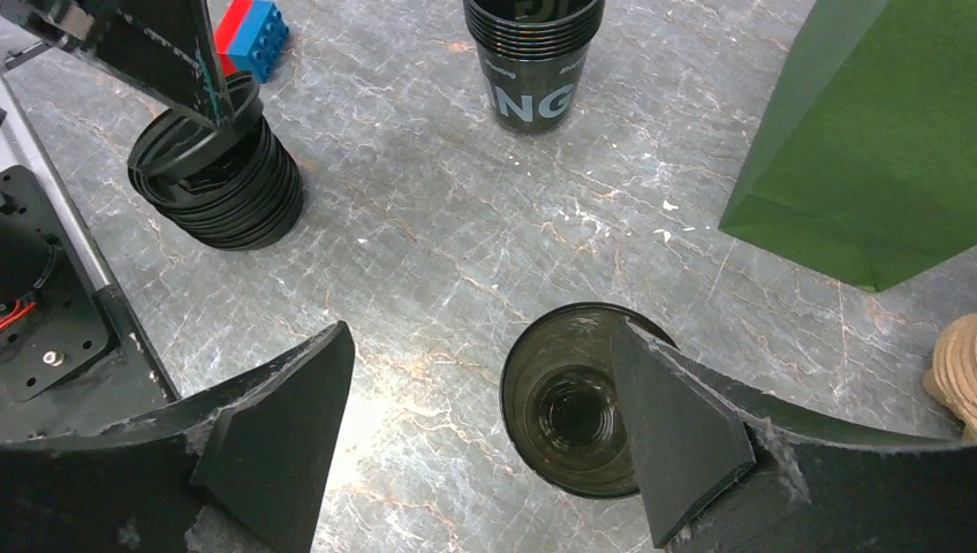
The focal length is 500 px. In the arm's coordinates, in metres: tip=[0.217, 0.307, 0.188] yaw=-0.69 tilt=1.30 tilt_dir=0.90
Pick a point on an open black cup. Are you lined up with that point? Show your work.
Open black cup: at (573, 403)
Spot straight below the gripper: (498, 419)
Gap right in the picture ≈ 0.047 m
Gap up in the picture ≈ 0.009 m
Picture right, in the arm's axes = (cos(yaw), sin(yaw)) = (cos(-0.69), sin(-0.69)) = (0.771, -0.637)
Picture up, in the arm's axes = (-sin(yaw), cos(yaw)) = (0.637, 0.771)
Move = gap right × picture right + gap up × picture up = 0.047 × (0.771, -0.637) + 0.009 × (0.637, 0.771) = (0.042, -0.023) m
Target = tip + move = (0.217, 0.307) + (0.042, -0.023) = (0.259, 0.284) m
Length of the move = √(0.042² + (-0.023)²) = 0.048 m
Lined up (within 0.02 m)? 0.048 ≥ 0.02, so no
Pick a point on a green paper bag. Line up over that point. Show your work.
Green paper bag: at (864, 150)
Spot straight below the gripper: (498, 419)
Gap right in the picture ≈ 0.185 m
Gap up in the picture ≈ 0.111 m
Picture right, in the arm's axes = (cos(yaw), sin(yaw)) = (cos(-0.69), sin(-0.69)) = (0.771, -0.637)
Picture up, in the arm's axes = (-sin(yaw), cos(yaw)) = (0.637, 0.771)
Move = gap right × picture right + gap up × picture up = 0.185 × (0.771, -0.637) + 0.111 × (0.637, 0.771) = (0.213, -0.032) m
Target = tip + move = (0.217, 0.307) + (0.213, -0.032) = (0.430, 0.275) m
Length of the move = √(0.213² + (-0.032)²) = 0.215 m
Lined up to begin with (within 0.02 m)? 0.215 ≥ 0.02, so no
